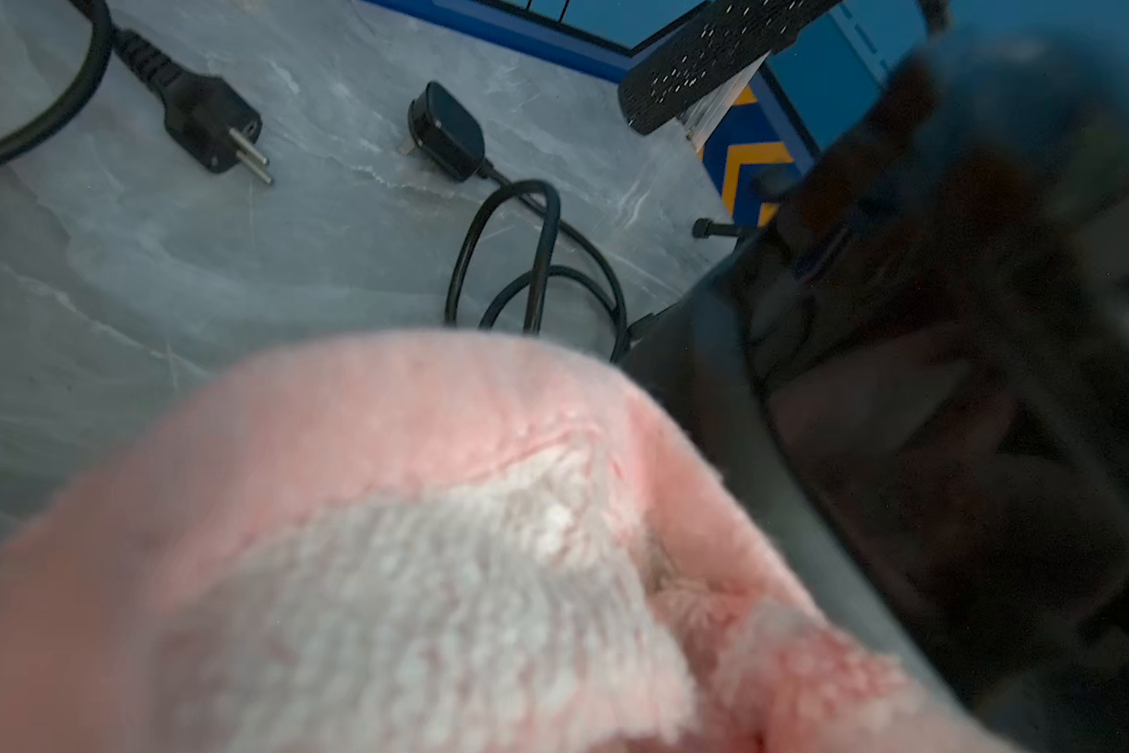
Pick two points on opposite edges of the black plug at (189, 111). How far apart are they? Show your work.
Physical size: about 3.4 cm
Edges: (169, 133), (221, 78)
Apparent size = sqrt((221 - 169)^2 + (133 - 78)^2) = 76 px
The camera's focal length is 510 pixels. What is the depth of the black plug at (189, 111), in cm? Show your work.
Depth = focal length * physical size / apparent size = 510 * 3.4 / 76 = 22.8 cm
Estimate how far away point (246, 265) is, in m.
0.246
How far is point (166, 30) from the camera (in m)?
0.280
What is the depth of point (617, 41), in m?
0.518
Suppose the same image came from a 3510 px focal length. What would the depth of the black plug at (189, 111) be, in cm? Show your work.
Depth = focal length * physical size / apparent size = 3510 * 3.4 / 76 = 157.0 cm
